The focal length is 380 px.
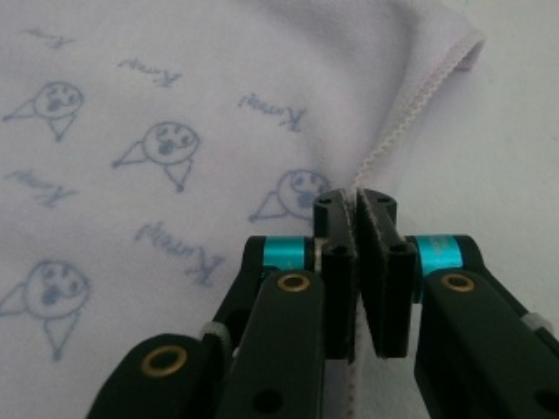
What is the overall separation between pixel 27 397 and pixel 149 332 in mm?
34

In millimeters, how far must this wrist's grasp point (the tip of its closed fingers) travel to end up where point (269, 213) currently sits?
24

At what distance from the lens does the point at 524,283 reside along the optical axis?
0.331 ft

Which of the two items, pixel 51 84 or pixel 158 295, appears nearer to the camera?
pixel 158 295

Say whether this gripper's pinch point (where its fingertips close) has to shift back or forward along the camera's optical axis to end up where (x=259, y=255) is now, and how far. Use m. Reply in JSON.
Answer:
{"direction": "back", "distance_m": 0.027}

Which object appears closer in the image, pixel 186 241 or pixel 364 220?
pixel 364 220

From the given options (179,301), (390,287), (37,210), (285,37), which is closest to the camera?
(390,287)

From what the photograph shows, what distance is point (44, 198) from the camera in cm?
13.5

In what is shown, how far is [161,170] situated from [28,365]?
68mm

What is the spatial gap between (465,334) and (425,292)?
1.3cm

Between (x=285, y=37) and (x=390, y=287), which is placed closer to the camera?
(x=390, y=287)

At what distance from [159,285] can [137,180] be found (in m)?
0.040

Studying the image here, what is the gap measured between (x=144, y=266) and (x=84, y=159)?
0.166 ft

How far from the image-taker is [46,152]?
0.476ft

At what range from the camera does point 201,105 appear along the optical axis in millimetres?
147

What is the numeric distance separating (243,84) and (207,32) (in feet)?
0.123

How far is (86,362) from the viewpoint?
0.107 m

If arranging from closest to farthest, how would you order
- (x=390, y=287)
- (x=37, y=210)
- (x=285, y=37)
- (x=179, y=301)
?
(x=390, y=287) < (x=179, y=301) < (x=37, y=210) < (x=285, y=37)

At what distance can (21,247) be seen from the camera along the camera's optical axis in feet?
0.418

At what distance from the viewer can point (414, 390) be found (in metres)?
0.088

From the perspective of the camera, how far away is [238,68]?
154mm

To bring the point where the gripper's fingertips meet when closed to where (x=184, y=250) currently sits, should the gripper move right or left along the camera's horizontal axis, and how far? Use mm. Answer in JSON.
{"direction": "left", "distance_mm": 47}

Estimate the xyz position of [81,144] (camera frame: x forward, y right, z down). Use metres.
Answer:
(0.145, -0.072, -0.024)

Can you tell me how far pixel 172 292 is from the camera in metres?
0.114

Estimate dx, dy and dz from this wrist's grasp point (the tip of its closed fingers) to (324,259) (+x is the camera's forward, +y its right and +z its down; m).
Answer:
(-0.034, -0.009, 0.004)

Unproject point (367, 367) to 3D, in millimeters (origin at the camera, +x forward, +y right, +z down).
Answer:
(82, 19, 35)

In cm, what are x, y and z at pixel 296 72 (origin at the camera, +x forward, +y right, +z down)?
(15.0, 0.7, -5.4)
